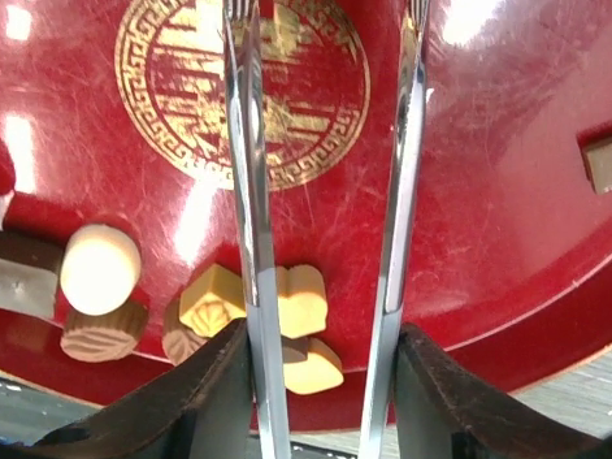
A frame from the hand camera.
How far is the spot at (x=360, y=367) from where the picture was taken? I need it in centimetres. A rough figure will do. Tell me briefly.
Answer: Looking through the camera, the spot at (x=360, y=367) is about 25 centimetres away.
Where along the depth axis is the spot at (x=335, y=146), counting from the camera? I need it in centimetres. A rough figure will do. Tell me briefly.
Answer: From the lens, the spot at (x=335, y=146) is about 17 centimetres away.
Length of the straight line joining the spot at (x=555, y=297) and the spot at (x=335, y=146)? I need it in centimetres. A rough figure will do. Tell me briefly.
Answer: As the crow flies, the spot at (x=555, y=297) to the spot at (x=335, y=146) is 11 centimetres.
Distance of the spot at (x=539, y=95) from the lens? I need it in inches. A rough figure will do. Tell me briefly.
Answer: In this image, the depth of the spot at (x=539, y=95) is roughly 6 inches.
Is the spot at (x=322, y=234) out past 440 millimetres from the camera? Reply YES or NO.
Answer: NO
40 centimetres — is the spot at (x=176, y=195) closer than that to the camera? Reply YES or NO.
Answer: YES
